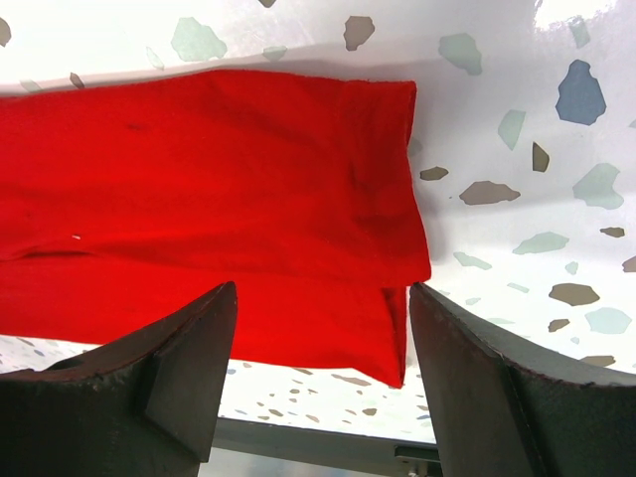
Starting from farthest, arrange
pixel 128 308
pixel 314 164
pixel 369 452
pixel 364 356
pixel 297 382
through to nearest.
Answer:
pixel 369 452, pixel 297 382, pixel 128 308, pixel 364 356, pixel 314 164

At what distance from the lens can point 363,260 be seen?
0.580 ft

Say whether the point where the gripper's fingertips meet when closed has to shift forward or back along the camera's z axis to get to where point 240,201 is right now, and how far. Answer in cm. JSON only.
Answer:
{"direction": "forward", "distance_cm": 2.4}

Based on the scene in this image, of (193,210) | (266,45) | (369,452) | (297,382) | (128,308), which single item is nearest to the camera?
(266,45)

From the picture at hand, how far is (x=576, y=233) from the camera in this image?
0.504 feet

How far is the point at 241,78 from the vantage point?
5.27 inches

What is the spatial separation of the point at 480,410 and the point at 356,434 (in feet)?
1.16

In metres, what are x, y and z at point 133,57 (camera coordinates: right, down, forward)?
(-0.070, -0.068, 0.140)

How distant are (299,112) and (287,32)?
0.082ft

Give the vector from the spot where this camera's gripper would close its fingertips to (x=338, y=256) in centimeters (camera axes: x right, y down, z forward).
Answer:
(0.7, -1.2, 3.0)

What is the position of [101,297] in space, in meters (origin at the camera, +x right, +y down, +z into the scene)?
(-0.159, 0.037, 0.275)

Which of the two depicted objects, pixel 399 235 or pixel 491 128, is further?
pixel 399 235

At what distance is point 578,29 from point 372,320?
0.16 metres

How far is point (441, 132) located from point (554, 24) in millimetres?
43

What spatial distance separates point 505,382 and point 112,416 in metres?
0.07

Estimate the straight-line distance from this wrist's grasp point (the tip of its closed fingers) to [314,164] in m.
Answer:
0.05

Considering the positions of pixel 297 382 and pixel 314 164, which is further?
pixel 297 382

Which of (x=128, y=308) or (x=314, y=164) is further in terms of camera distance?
(x=128, y=308)

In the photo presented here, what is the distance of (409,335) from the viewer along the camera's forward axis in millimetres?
236

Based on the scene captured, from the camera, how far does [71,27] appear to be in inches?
5.40

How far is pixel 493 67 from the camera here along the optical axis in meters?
0.12

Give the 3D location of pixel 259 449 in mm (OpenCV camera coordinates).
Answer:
(-86, 268, 507)

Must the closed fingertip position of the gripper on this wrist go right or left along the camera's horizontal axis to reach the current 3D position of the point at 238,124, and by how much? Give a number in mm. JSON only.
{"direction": "left", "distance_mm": 31}

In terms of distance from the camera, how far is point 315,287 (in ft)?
0.67

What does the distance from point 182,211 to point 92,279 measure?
11.9 cm

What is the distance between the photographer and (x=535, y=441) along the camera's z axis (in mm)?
62

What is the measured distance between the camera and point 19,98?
0.529ft
